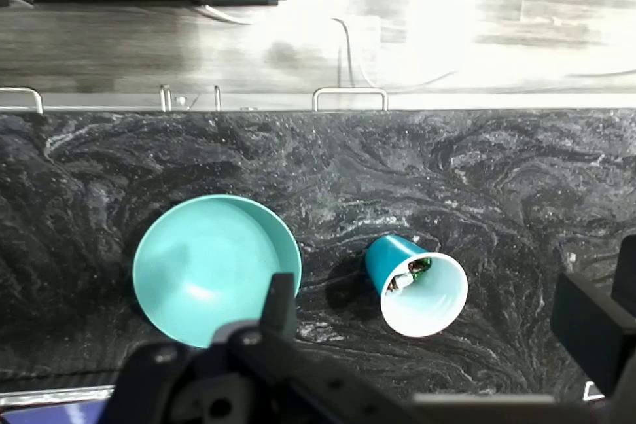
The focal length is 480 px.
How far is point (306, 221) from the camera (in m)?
0.570
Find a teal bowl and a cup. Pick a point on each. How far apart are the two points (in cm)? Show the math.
Teal bowl: at (216, 246), depth ~ 54.6 cm
Cup: at (420, 279), depth ~ 58.3 cm
Gap in the image plane ~ 24.2 cm
Depth gap = 58.3 - 54.6 = 3.7 cm
Straight-line distance = sqrt(gap in the image plane**2 + depth gap**2) = sqrt(24.2**2 + 3.7**2) = 24.5 cm
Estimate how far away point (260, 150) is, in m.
0.532
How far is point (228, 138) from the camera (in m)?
0.520
